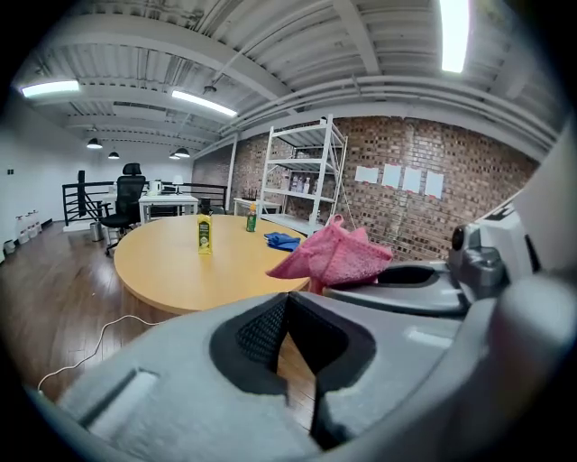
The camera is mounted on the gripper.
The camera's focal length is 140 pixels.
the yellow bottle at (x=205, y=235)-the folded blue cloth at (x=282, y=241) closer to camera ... The yellow bottle
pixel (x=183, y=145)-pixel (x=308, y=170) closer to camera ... Pixel (x=308, y=170)
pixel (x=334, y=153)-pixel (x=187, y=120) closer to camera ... Pixel (x=334, y=153)
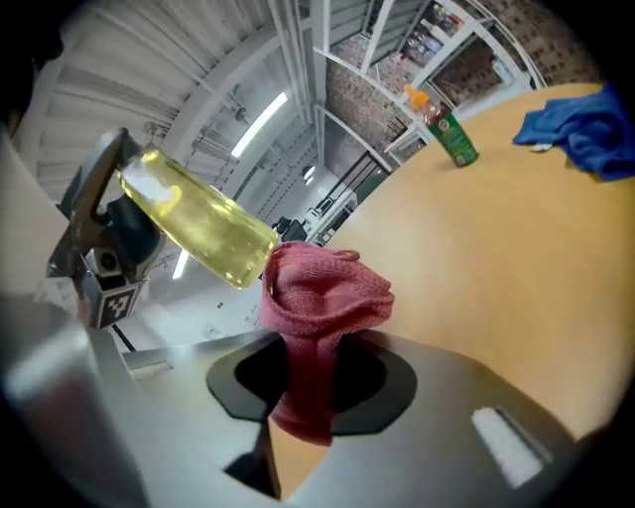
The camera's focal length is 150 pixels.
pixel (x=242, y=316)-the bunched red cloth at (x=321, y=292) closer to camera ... The bunched red cloth at (x=321, y=292)
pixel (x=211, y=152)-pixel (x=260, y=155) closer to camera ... Pixel (x=211, y=152)
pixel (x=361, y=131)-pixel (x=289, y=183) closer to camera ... Pixel (x=361, y=131)
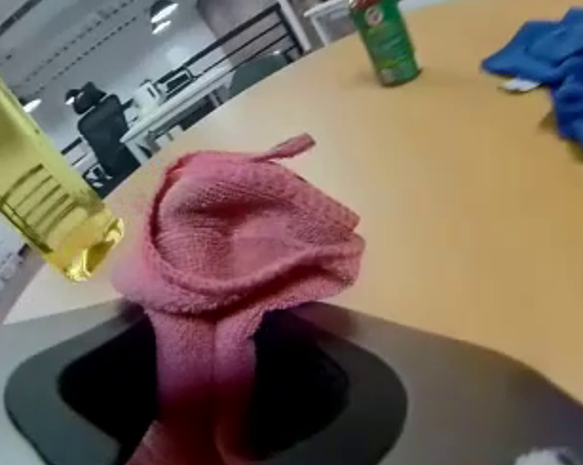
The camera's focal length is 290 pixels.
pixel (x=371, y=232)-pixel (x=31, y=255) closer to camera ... Pixel (x=371, y=232)
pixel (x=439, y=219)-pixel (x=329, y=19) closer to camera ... Pixel (x=439, y=219)
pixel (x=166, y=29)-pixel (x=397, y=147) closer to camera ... Pixel (x=397, y=147)
